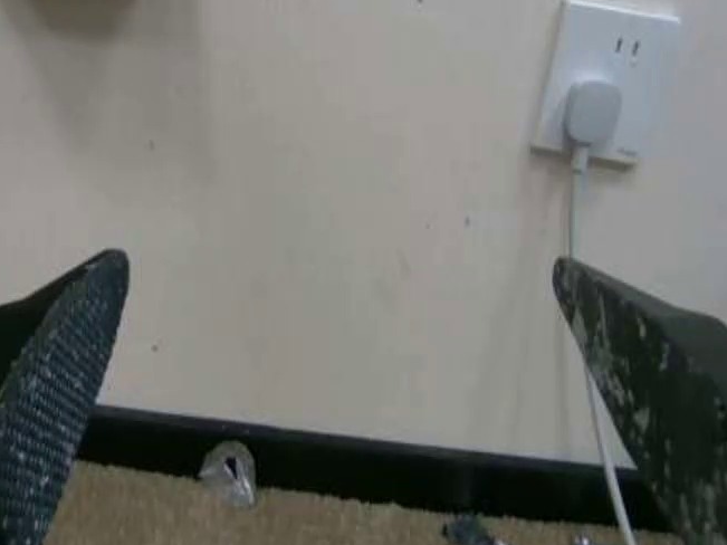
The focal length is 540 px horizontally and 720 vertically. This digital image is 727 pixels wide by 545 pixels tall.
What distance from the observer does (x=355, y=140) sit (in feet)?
1.495

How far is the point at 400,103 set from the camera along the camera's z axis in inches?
17.51

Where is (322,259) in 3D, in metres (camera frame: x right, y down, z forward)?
(-0.039, -0.009, 0.498)

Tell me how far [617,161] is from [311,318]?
0.284 metres

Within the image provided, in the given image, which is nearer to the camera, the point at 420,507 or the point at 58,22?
the point at 58,22

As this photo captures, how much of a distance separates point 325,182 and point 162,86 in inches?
5.89

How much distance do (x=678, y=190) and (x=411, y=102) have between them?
235mm

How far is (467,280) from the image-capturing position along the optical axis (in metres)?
0.510

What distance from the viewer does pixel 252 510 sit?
530 millimetres

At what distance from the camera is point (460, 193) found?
1.568 feet

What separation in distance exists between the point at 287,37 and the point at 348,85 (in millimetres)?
57

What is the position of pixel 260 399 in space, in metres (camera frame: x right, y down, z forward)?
(-0.107, 0.098, 0.556)

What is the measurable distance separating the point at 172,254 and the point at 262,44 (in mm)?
172

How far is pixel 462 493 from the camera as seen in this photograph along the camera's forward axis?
1.851ft

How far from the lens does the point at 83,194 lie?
46.1cm

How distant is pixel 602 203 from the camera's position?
19.05 inches

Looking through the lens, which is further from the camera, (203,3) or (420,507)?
(420,507)

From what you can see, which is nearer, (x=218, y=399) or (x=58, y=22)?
(x=58, y=22)

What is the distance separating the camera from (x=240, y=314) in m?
0.517

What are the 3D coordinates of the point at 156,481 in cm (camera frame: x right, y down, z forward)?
(-21.1, 16.0, 53.9)

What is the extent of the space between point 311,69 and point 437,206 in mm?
141
